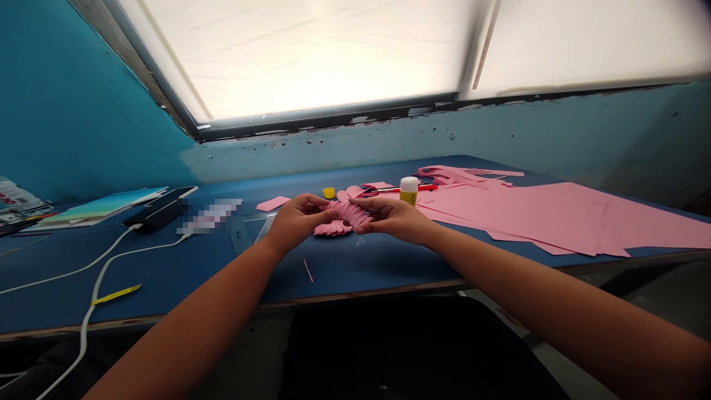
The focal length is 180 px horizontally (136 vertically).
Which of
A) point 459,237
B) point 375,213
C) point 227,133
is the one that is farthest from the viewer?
point 227,133

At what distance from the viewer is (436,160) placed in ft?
2.79

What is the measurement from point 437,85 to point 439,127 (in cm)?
18.2

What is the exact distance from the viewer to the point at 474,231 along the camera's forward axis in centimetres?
31.9

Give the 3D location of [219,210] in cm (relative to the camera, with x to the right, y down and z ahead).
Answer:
(-36.8, 3.8, 46.4)

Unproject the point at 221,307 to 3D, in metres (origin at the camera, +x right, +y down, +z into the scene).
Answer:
(-0.141, 0.150, 0.184)

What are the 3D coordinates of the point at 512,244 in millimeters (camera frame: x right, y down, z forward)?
(234, 88, 292)

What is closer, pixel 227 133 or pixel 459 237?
pixel 459 237

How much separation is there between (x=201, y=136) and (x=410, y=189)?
792 mm

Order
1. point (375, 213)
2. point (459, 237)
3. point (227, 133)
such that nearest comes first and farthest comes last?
1. point (459, 237)
2. point (375, 213)
3. point (227, 133)

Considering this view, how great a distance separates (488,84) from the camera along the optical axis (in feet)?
2.11

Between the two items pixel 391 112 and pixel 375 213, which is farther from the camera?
pixel 391 112

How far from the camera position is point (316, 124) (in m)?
0.66

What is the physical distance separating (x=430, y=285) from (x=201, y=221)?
0.53 metres

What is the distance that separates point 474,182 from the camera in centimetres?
49.0

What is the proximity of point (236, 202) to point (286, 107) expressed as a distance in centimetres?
44.9

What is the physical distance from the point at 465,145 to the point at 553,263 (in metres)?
0.72

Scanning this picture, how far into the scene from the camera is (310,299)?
0.774 ft

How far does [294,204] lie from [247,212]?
283 mm

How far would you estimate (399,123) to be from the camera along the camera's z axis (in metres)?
0.70

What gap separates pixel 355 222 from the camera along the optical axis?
25.9 centimetres

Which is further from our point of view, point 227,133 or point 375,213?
point 227,133

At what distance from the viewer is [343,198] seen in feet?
1.53
